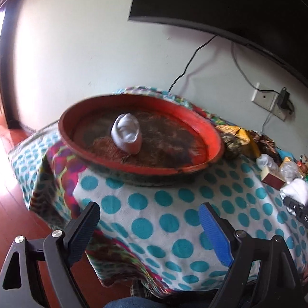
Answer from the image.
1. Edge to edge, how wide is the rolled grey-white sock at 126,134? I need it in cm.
4.6 cm.
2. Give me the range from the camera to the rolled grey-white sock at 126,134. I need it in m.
0.221 m.
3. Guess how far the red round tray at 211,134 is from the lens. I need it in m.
0.302 m.
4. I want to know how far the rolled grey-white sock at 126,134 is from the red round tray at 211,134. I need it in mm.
191 mm.
